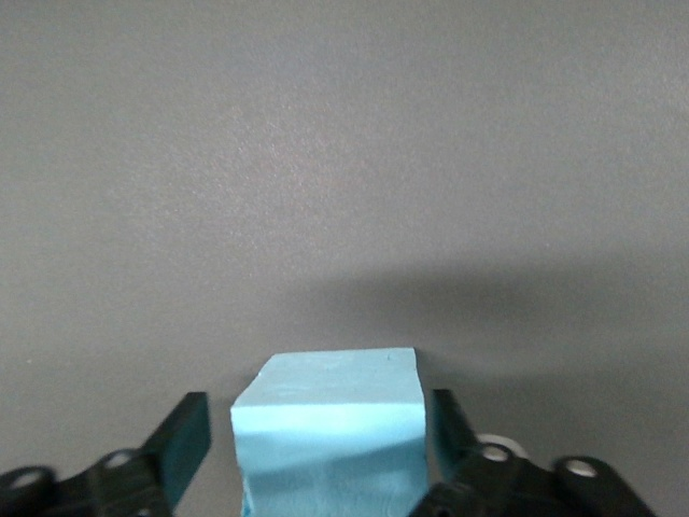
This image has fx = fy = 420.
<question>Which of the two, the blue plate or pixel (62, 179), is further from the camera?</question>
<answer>Not visible</answer>
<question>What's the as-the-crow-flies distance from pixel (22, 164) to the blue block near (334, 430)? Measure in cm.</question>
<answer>Roughly 19.0 cm</answer>
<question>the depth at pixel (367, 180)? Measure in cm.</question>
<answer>Roughly 18.0 cm</answer>
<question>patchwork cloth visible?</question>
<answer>No</answer>
